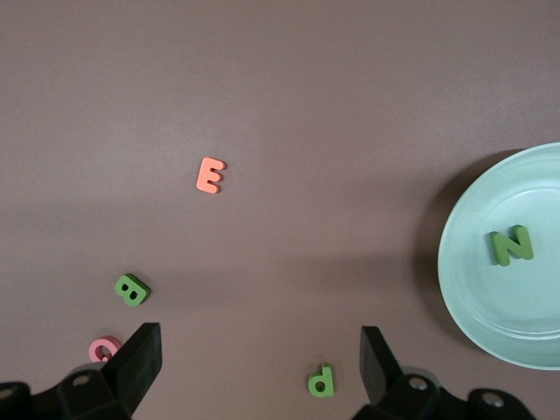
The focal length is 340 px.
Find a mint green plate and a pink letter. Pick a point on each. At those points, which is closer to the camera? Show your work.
Mint green plate: at (472, 280), depth ~ 31.3 cm
Pink letter: at (103, 349), depth ~ 36.2 cm
Depths: 31.3 < 36.2
Closer to the camera: mint green plate
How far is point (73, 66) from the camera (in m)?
0.325
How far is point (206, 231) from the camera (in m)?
0.335
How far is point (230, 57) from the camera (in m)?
0.311
